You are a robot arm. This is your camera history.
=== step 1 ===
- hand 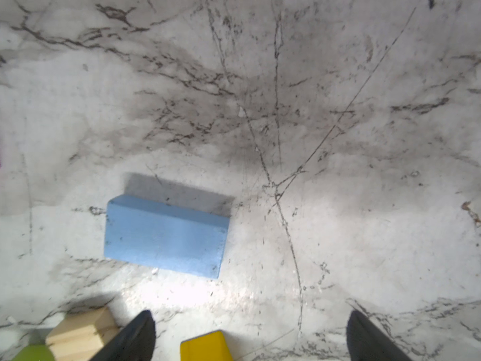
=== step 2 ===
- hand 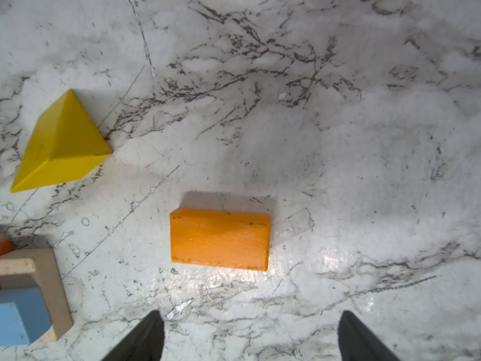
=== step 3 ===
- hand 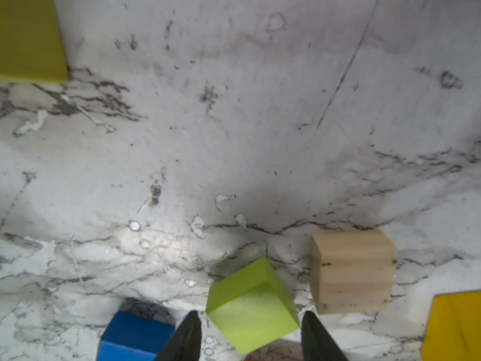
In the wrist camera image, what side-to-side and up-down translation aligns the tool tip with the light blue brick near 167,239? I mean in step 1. 4.2 cm left / 1.7 cm up
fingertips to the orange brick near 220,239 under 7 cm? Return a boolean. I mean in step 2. True
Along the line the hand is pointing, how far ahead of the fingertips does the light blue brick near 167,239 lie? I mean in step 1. 3.3 cm
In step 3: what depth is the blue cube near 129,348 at 10.0 cm
